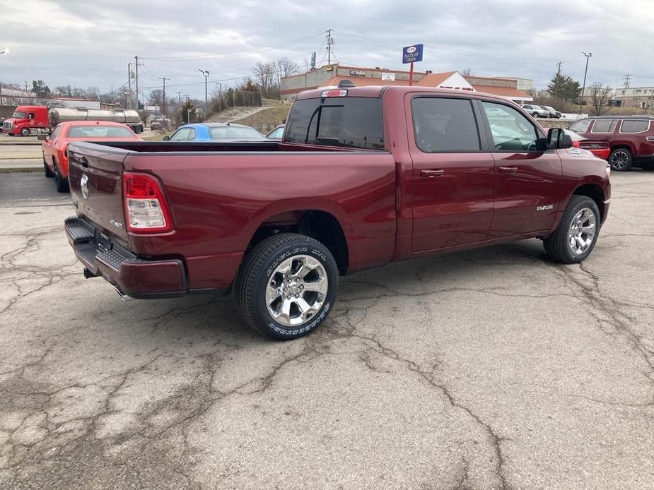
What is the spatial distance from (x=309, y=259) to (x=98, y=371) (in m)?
1.59

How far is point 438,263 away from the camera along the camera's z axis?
5.88m

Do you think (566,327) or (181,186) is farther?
(566,327)

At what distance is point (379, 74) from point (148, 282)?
2332 inches

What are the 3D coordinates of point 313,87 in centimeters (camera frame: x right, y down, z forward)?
(-161, -1893, 6162)

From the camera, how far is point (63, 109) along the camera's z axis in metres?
38.3

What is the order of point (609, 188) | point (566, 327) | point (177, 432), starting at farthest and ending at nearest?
point (609, 188), point (566, 327), point (177, 432)

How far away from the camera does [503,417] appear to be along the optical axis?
9.38 ft

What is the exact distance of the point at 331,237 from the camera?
4.20 m

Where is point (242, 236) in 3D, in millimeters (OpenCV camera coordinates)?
(-568, -54, 3445)

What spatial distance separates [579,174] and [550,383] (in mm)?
3110

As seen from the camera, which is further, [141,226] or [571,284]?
[571,284]

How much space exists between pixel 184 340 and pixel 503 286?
310 cm

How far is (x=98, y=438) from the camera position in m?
2.66

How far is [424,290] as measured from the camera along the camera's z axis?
16.3 feet

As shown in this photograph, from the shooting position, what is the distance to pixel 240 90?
4738cm

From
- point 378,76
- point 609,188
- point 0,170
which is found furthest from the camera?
point 378,76

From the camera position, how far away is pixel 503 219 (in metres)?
4.97

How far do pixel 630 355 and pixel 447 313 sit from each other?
4.46ft

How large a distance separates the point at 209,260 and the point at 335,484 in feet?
5.37

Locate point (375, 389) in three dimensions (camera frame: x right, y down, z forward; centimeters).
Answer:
(30, 89, 315)

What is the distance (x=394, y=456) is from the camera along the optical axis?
2529 millimetres

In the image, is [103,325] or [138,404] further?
[103,325]
